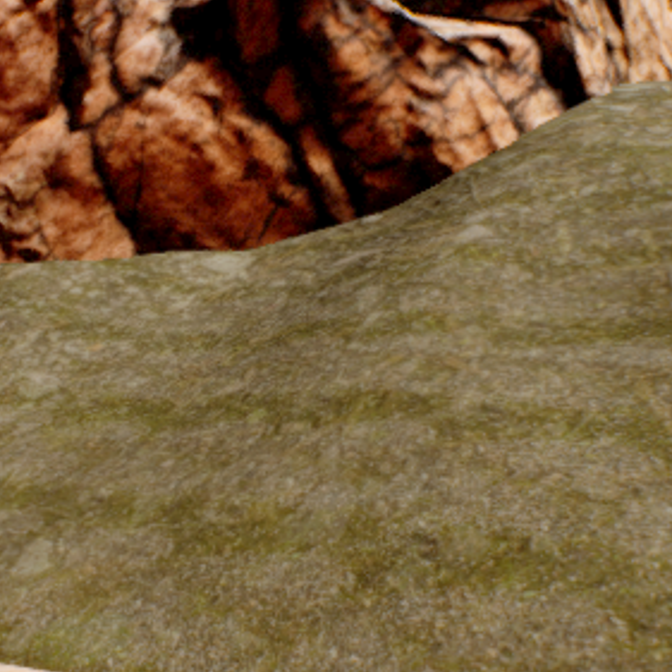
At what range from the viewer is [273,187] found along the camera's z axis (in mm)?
24634

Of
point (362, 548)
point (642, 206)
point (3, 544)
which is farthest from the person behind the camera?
point (642, 206)

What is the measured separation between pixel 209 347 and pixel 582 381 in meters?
8.84

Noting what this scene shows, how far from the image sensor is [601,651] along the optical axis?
7787 millimetres

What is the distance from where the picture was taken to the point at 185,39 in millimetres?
23925

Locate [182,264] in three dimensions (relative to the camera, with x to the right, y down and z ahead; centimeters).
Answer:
(-496, -226, 2385)

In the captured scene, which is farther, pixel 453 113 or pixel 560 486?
pixel 453 113

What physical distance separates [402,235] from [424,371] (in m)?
8.06

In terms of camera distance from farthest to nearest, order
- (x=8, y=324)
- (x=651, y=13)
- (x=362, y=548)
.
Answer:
(x=651, y=13)
(x=8, y=324)
(x=362, y=548)

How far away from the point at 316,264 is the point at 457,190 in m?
4.84

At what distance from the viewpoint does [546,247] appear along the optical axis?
18.0 m

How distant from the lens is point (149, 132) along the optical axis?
938 inches

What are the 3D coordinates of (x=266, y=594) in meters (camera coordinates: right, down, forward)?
(-0.93, 3.29, 9.60)

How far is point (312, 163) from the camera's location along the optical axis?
81.3 feet

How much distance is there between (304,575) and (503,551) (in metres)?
2.44

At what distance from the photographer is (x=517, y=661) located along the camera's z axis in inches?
310

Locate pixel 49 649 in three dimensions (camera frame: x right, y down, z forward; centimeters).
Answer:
(-381, 415, 954)

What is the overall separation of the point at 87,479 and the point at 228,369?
4.28 m

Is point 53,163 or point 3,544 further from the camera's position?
point 53,163

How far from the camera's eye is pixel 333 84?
24405 mm

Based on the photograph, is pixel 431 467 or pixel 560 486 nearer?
pixel 560 486

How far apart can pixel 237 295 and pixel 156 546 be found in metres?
11.0

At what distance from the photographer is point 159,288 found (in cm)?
2240
